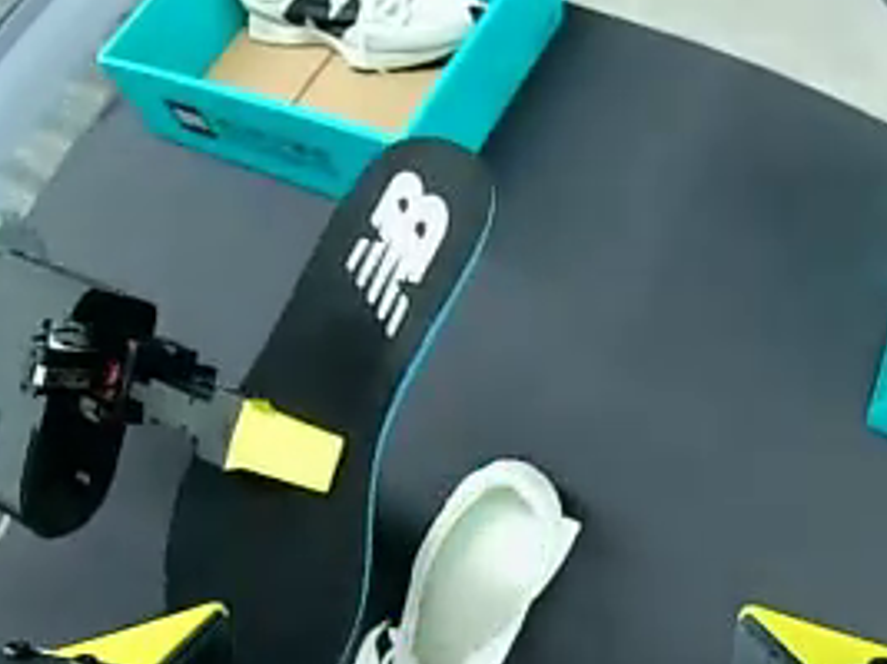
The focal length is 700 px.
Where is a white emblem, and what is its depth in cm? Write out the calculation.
Location: (410, 220)
Edges: (369, 302), (425, 189)
Span in pixels = √((425 - 369)² + (302 - 189)²) = 126 px
Real span ≈ 4.8 cm
Distance from the camera = focal length · real span / span in pixels = 700 · 4.8 / 126 = 26.7 cm
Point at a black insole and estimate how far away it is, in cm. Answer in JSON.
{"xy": [260, 546], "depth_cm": 25.7}
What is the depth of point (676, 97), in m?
0.644
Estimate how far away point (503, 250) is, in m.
0.609
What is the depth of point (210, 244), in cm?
64.5
